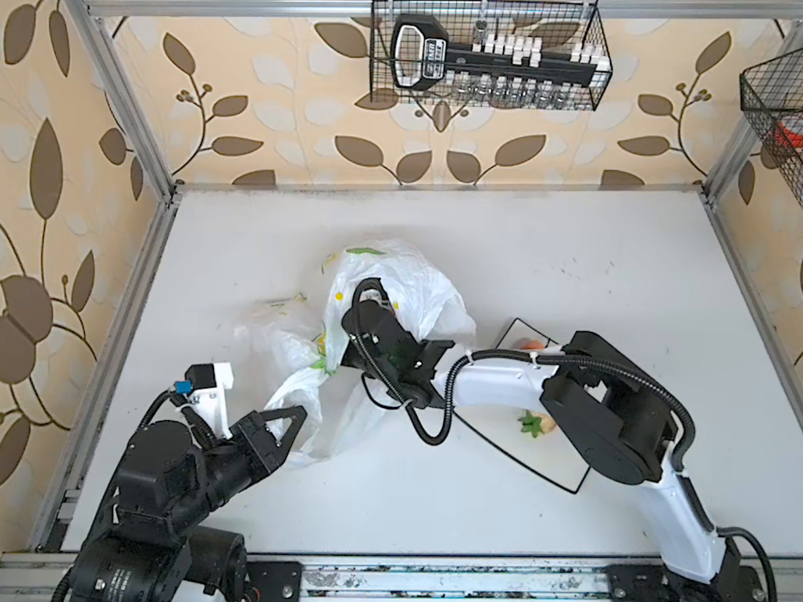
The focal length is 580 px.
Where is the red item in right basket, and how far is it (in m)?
(792, 138), 0.906 m
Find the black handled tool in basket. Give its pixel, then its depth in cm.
(422, 55), 85.9 cm
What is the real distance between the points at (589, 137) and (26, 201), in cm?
99.9
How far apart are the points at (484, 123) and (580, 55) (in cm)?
32.2
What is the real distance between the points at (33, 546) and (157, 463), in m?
0.535
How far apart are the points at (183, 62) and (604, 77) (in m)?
0.724
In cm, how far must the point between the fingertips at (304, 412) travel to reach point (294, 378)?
4.8
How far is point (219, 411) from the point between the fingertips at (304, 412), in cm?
11.0
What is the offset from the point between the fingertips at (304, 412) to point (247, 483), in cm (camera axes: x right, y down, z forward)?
-4.5, 5.0, -9.0
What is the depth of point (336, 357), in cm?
76.3
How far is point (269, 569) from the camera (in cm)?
76.7
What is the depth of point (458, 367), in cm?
66.2
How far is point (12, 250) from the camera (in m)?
0.806
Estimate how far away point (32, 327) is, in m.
0.849
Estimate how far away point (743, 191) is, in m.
1.185
